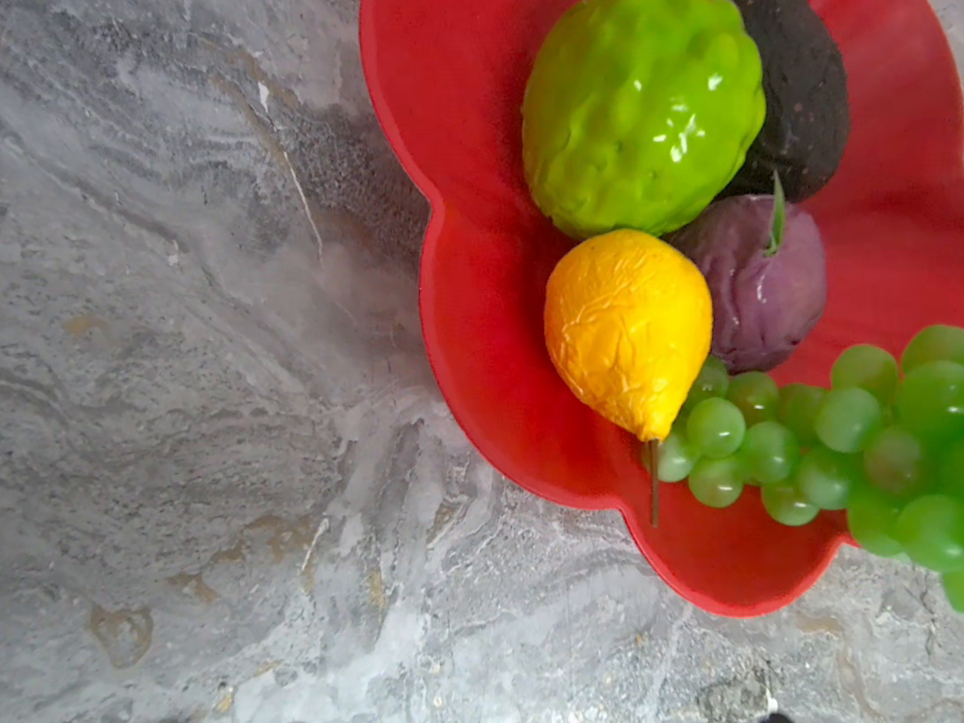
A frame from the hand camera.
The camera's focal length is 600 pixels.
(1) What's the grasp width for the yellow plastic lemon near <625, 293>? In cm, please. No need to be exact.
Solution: approx. 5 cm
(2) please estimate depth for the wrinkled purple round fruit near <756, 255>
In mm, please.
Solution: approx. 187 mm
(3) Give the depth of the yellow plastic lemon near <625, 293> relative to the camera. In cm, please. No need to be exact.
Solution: approx. 17 cm
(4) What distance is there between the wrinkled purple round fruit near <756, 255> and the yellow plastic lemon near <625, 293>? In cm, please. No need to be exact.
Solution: approx. 5 cm
